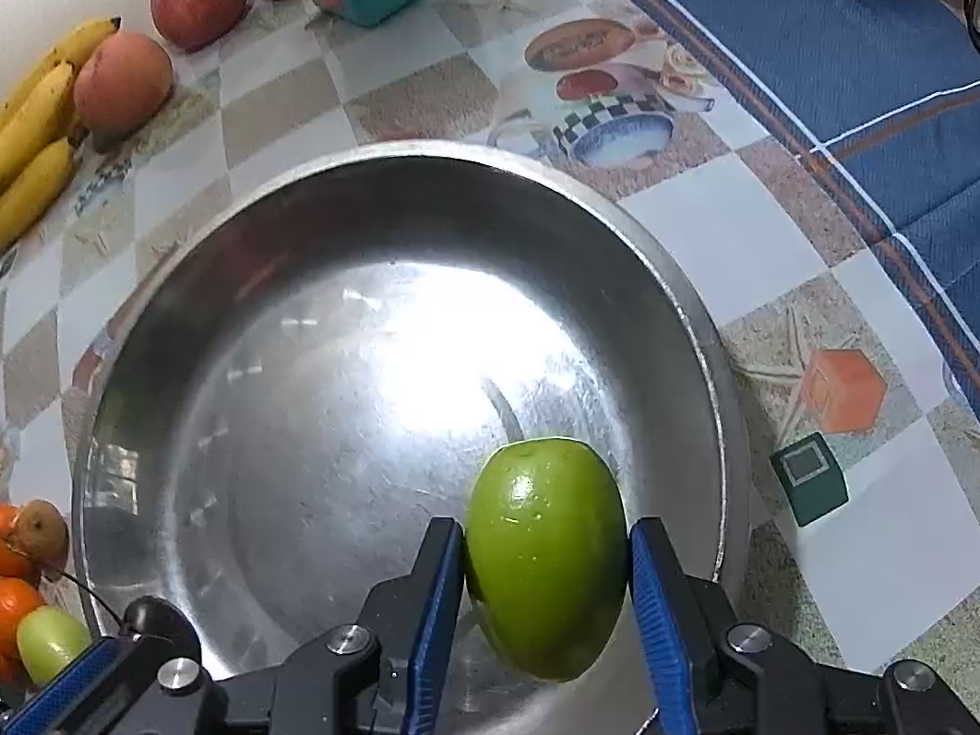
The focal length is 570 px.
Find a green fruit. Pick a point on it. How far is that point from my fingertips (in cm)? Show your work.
Where the fingertips would meet: at (544, 545), depth: about 12.9 cm
Green fruit: at (548, 556), depth: about 10.8 cm
Forward = object depth - fingertip depth = 10.8 - 12.9 = -2.1 cm
Right of the fingertips: about 0.1 cm
Down from the fingertips: about -0.4 cm
Distance = sqrt(forward^2 + right^2 + down^2) = sqrt((-2.1)^2 + 0.1^2 + (-0.4)^2) = 2.1 cm
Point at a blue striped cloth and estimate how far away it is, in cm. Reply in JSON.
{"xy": [912, 141], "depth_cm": 19.3}
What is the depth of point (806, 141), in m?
0.199
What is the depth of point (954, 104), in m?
0.198
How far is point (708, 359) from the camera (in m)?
0.144
